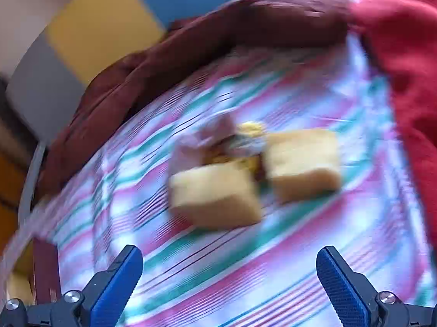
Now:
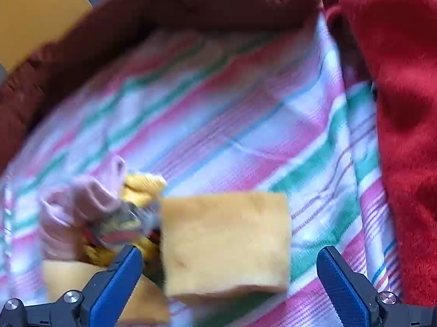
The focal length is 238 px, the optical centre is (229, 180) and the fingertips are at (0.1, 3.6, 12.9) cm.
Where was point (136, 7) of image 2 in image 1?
[222, 30]
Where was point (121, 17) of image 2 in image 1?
[212, 35]
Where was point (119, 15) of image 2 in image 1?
[210, 33]
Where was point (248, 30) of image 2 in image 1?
[303, 46]
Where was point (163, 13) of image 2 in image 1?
[241, 35]
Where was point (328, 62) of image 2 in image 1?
[359, 64]
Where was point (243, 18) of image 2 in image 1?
[300, 37]
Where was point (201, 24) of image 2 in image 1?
[269, 42]
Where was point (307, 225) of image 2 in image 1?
[350, 152]
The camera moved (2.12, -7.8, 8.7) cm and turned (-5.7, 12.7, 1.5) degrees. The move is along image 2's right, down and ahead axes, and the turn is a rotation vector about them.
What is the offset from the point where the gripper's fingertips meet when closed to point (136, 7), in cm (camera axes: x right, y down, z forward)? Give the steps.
In image 1: (222, 30)
Lens distortion: too large to triangulate
Depth ≈ 19.7 cm
Right of the camera ≈ -10.3 cm
Down from the camera ≈ -19.4 cm
Offset = (right, down, depth) - fingertips = (-10.3, -19.4, 19.7) - (0.1, 3.6, 12.9) = (-10.4, -23.0, 6.8) cm
Between the fingers? no
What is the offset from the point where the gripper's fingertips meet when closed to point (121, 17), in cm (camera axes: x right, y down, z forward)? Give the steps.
In image 1: (212, 35)
Lens distortion: too large to triangulate
Depth ≈ 20.3 cm
Right of the camera ≈ -12.3 cm
Down from the camera ≈ -18.7 cm
Offset = (right, down, depth) - fingertips = (-12.3, -18.7, 20.3) - (0.1, 3.6, 12.9) = (-12.4, -22.3, 7.4) cm
Between the fingers? no
